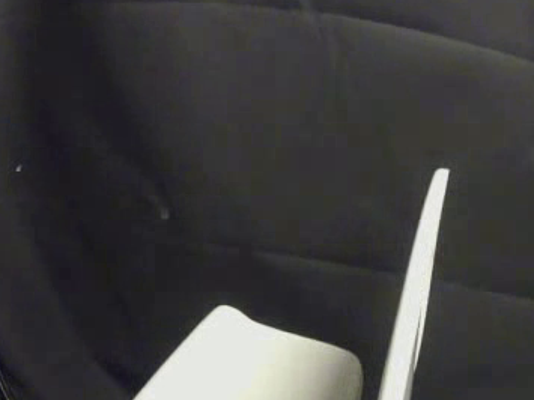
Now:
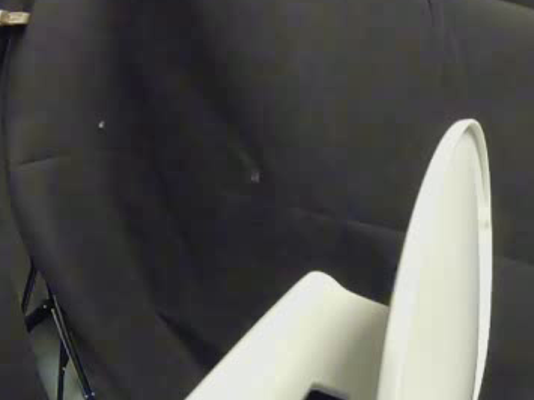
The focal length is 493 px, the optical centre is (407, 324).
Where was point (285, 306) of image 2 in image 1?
[193, 340]
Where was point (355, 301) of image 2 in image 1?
[261, 331]
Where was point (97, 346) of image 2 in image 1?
[32, 386]
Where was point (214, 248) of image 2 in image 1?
[131, 285]
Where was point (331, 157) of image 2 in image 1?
[234, 190]
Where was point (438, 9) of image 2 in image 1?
[328, 38]
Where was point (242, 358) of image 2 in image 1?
[157, 394]
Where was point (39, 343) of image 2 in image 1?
out of view
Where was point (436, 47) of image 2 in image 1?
[328, 76]
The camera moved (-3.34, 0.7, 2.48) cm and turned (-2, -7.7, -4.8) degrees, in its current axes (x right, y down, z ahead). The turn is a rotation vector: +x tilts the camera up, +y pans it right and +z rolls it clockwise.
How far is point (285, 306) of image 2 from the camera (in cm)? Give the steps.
Same point in image 1: (193, 340)
Lens distortion: too large to triangulate
Depth by eye ≈ 48.7 cm
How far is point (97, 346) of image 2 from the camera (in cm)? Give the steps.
Same point in image 1: (32, 386)
Lens distortion: too large to triangulate
Depth by eye ≈ 89.0 cm
